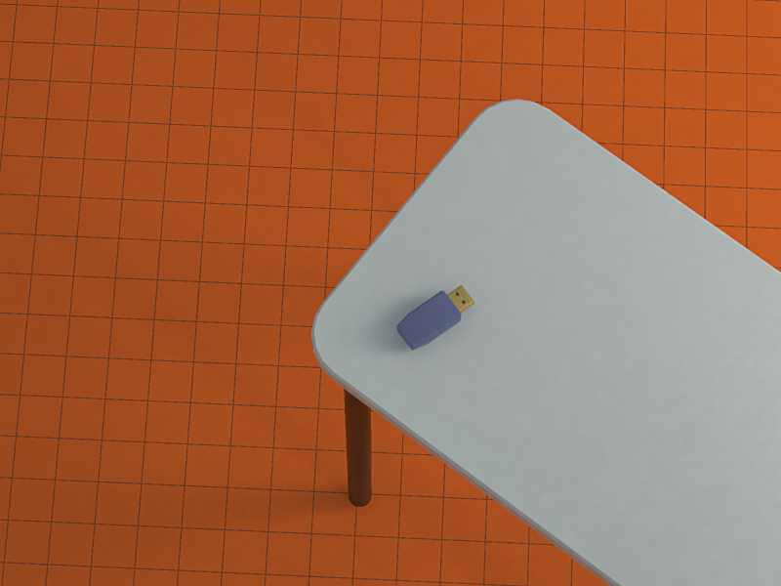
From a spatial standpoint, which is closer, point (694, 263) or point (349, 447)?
point (694, 263)

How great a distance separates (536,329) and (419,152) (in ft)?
0.86

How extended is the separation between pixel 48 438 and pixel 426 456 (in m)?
0.16

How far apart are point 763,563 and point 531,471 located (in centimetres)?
8.6

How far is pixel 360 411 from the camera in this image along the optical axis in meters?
0.97

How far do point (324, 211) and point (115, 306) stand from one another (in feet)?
0.33

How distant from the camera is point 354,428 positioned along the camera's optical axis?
39.10 inches

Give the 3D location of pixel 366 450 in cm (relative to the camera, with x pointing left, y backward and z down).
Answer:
(0.9, -102.7, 6.3)

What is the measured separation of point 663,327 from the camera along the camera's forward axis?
3.005 feet

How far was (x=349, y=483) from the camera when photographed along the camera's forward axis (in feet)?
3.54

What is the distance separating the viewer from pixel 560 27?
1.18 metres

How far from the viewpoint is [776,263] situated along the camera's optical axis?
3.760ft

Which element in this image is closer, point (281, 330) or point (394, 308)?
point (394, 308)

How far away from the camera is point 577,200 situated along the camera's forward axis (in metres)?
0.93

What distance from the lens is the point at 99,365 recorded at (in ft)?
3.71

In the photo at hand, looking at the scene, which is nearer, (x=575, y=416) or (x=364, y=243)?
(x=575, y=416)

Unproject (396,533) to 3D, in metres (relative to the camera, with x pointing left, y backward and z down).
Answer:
(-0.003, -1.106, 0.103)
